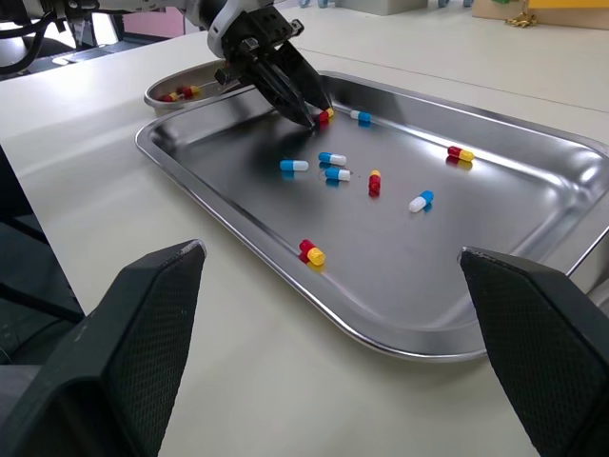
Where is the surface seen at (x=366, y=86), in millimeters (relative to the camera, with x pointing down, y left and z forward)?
(-133, -57, 338)

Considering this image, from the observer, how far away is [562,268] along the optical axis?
15.2 cm

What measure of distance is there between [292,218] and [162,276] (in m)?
0.165

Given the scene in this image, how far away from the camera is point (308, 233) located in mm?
222

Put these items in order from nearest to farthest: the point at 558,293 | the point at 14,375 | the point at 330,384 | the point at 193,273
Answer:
1. the point at 558,293
2. the point at 193,273
3. the point at 330,384
4. the point at 14,375

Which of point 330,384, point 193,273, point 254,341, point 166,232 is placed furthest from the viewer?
point 166,232

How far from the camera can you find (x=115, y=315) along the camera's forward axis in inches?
2.48

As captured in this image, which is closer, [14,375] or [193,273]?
[193,273]

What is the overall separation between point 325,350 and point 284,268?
0.041 metres

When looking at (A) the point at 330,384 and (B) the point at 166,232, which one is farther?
(B) the point at 166,232

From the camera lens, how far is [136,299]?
2.60 inches

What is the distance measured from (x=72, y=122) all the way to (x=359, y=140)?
32.7 cm

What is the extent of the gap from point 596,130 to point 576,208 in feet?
0.390

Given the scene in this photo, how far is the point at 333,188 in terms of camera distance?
25.8 centimetres

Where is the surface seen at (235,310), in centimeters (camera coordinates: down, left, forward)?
(4.0, 3.4, 18.4)

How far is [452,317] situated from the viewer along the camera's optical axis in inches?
6.55

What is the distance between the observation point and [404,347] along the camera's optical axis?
13.2 cm

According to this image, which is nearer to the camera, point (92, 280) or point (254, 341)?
point (254, 341)

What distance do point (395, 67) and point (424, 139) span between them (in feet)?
0.650

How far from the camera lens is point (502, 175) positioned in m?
0.247

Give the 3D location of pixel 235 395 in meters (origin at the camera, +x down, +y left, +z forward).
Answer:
(0.067, 0.028, 0.151)

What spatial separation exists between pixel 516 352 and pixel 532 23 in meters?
0.624

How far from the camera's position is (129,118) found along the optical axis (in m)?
0.404
